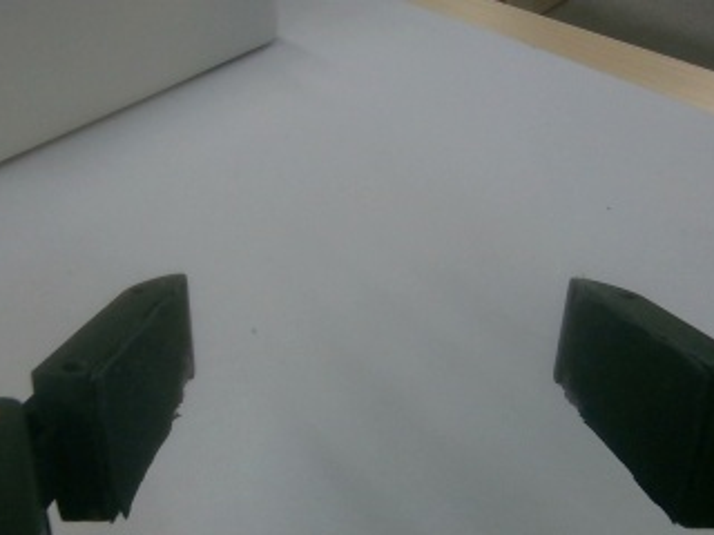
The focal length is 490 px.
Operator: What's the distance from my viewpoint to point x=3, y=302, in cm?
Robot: 23.1 cm.
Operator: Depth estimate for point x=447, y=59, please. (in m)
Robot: 0.358 m.
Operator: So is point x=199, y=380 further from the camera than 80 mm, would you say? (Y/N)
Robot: Y.
